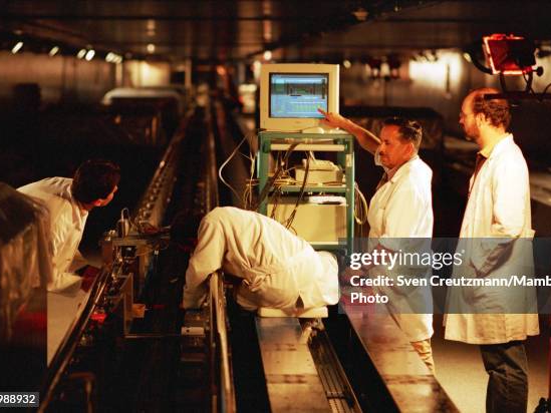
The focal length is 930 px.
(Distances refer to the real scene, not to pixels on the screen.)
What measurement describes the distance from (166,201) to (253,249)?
851 centimetres

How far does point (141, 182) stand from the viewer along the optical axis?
1827 centimetres

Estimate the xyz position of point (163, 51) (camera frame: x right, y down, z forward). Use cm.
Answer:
(-478, -660, 3970)

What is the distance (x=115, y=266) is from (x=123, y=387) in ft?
2.84

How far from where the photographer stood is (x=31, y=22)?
19511 millimetres

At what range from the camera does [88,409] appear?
458 centimetres

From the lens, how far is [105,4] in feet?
50.4

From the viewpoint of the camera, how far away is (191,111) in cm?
4969

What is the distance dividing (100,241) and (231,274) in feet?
3.52

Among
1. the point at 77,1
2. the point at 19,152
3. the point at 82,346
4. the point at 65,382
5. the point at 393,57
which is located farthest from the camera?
the point at 393,57

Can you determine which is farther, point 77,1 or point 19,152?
point 19,152

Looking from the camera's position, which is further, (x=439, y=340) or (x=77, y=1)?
(x=77, y=1)

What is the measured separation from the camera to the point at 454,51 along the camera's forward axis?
2804cm

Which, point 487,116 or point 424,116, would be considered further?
point 424,116

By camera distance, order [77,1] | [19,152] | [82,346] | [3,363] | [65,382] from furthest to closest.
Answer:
[19,152] > [77,1] > [82,346] > [65,382] > [3,363]

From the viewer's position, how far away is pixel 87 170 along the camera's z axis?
562cm

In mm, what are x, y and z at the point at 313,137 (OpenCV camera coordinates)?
(259, -467, 6334)

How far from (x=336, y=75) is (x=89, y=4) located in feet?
32.7

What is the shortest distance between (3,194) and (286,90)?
282cm

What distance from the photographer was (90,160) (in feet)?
18.6

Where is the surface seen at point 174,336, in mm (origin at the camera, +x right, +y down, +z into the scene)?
(-671, 861, 6181)

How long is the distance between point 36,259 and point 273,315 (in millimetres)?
2486

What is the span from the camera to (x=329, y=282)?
5806mm
